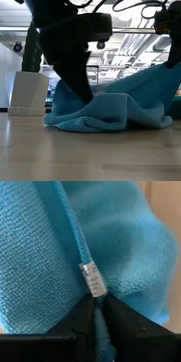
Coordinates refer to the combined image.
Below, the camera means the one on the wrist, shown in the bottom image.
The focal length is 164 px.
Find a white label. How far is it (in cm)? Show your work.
Location: (94, 279)
Opposite edges: (87, 264), (101, 295)
Span in pixels = √((101 − 87)² + (295 − 264)²) = 34 px
True span ≈ 2.1 cm
Depth = focal length × true span / span in pixels = 164 × 2.1 / 34 = 10.1 cm
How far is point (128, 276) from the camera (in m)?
0.11
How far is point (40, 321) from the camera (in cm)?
9.8
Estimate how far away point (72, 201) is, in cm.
12.2
